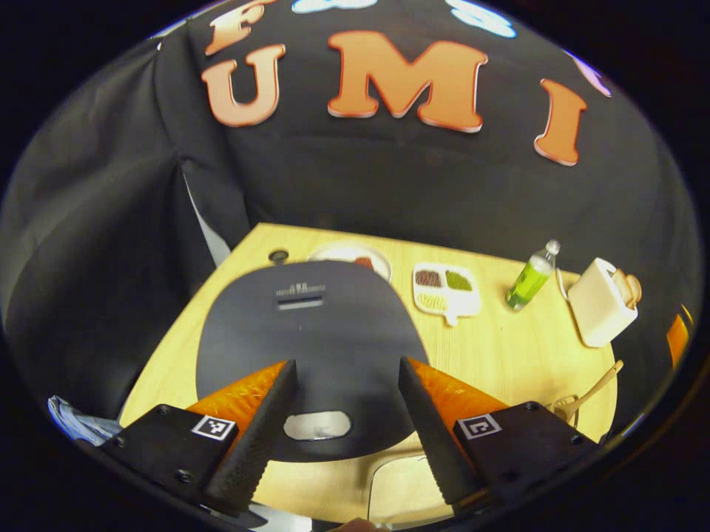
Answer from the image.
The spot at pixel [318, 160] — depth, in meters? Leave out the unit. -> 0.550
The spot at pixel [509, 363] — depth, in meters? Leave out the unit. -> 0.339
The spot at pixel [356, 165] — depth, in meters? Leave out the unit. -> 0.541
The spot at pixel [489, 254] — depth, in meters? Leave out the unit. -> 0.628
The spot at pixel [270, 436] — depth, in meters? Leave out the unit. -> 0.076
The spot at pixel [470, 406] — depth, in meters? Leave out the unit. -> 0.082
